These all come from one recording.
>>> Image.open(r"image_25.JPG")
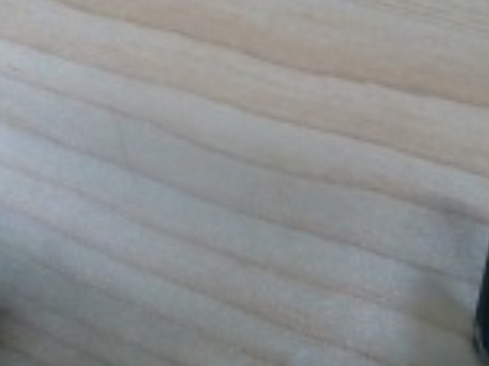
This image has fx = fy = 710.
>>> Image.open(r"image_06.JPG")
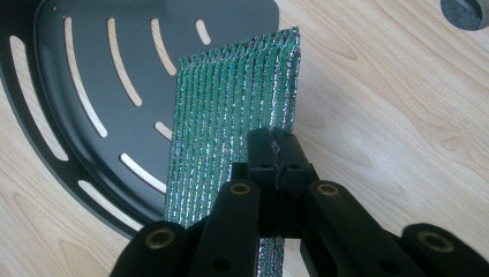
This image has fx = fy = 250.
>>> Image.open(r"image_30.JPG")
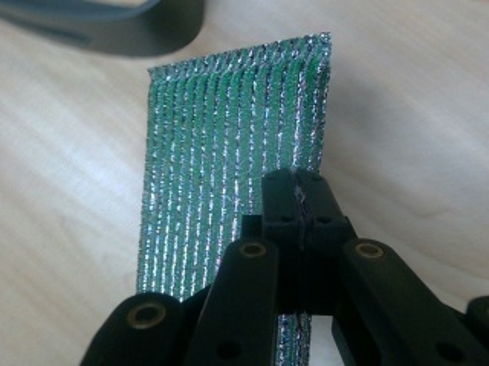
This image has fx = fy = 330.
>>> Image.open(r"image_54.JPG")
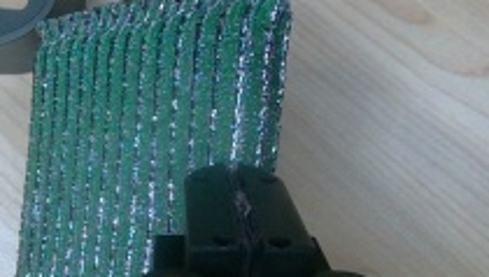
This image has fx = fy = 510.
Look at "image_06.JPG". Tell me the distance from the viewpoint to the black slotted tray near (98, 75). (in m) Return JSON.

{"result_m": 0.221}

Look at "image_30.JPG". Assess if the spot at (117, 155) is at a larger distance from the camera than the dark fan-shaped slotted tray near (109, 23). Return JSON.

{"result": true}

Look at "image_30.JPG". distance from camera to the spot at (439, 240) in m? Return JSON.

{"result_m": 0.159}

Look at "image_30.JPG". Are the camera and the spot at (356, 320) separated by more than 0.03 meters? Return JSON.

{"result": true}

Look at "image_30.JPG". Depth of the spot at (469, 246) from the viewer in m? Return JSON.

{"result_m": 0.157}

